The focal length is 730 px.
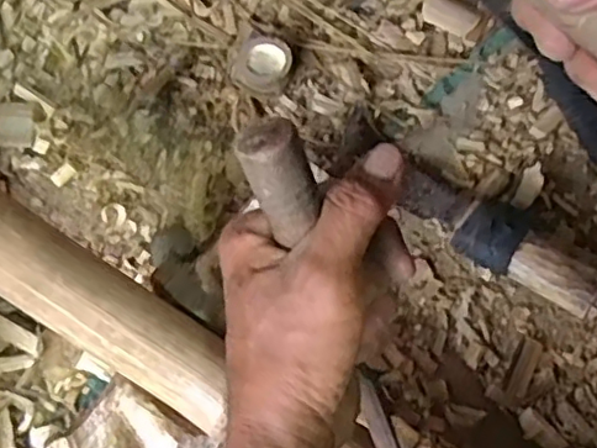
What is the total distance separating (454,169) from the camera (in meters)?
0.59

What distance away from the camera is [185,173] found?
1.935 feet

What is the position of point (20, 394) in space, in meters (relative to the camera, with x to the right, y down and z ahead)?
(-0.198, 0.121, 0.519)

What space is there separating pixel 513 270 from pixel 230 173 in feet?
0.76

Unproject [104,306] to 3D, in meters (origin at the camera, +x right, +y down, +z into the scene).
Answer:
(-0.117, 0.050, 0.440)

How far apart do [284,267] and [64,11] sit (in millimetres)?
432

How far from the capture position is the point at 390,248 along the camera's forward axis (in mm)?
317

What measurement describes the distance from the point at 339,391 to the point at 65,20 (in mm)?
463

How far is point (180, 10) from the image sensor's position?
630 millimetres

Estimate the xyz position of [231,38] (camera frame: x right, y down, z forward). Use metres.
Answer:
(-0.058, -0.159, 0.629)

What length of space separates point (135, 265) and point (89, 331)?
11.8cm

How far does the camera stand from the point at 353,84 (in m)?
0.61

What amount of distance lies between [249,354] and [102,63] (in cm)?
40.0

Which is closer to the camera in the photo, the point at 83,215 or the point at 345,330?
the point at 345,330

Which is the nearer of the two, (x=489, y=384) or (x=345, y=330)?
(x=345, y=330)

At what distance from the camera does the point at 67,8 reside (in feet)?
2.06

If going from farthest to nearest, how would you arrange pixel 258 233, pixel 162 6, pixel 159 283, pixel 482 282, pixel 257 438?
pixel 162 6, pixel 482 282, pixel 159 283, pixel 258 233, pixel 257 438

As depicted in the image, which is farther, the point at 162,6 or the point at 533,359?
the point at 162,6

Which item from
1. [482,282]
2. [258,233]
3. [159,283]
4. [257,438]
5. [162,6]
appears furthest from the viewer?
[162,6]

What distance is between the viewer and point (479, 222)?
1.745 ft

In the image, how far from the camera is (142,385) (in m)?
0.45

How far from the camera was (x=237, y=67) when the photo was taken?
0.60m

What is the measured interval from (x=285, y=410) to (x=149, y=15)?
446 millimetres
